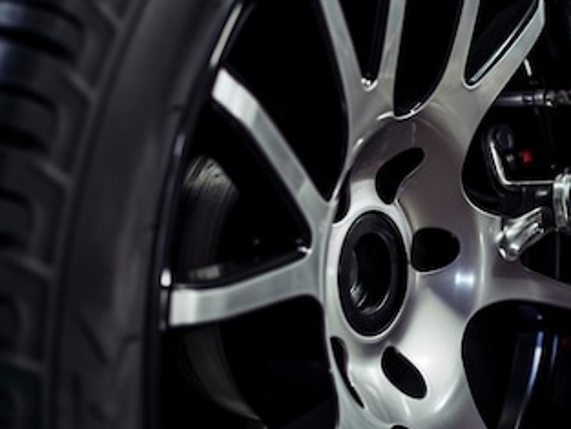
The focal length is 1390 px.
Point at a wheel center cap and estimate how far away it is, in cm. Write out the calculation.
Pixel: (373, 272)
Opposite edges: (369, 334), (374, 212)
Size in the image = √((374 − 369)² + (334 − 212)²) = 122 px
Actual size ≈ 7.7 cm
Depth = focal length × actual size ÷ size in the image = 1390 × 7.7 ÷ 122 = 87.7 cm
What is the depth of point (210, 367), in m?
0.82
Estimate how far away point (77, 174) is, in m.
0.64
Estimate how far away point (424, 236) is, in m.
0.93
